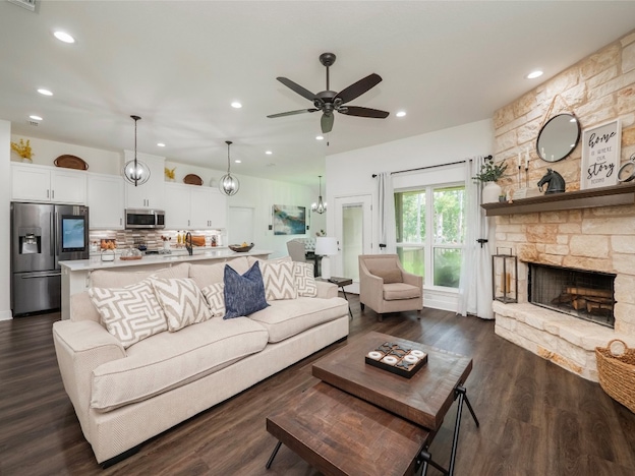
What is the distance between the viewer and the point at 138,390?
1677mm

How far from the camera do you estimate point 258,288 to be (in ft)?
9.59

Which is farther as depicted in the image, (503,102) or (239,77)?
(503,102)

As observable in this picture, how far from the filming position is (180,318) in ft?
7.58

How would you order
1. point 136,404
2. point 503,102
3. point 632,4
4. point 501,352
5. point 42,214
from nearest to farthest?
point 136,404 < point 632,4 < point 501,352 < point 503,102 < point 42,214

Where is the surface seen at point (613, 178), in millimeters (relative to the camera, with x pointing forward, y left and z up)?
(2570, -2710, 545)

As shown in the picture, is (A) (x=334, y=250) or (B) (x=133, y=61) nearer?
(B) (x=133, y=61)

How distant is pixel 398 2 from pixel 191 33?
1664 millimetres

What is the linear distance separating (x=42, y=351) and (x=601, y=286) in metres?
6.09

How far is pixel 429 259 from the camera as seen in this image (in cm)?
494

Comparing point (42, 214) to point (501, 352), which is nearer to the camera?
point (501, 352)

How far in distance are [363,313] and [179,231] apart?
16.0 feet

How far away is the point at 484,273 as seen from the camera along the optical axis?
4.16 meters

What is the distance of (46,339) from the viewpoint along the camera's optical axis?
138 inches

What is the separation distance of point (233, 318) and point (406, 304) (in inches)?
104

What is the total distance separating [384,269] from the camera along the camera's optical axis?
15.2 feet

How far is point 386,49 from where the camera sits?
2.56 metres

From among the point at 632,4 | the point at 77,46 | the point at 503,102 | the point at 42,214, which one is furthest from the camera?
the point at 42,214

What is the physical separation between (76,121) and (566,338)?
6698 mm

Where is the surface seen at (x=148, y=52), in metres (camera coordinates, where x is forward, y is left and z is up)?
(2.57, 1.55, 1.70)

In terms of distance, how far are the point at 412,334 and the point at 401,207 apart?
2.51 m

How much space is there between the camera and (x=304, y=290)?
3.52 meters

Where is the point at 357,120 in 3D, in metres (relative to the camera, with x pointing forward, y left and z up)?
(4.21, -0.60, 1.76)
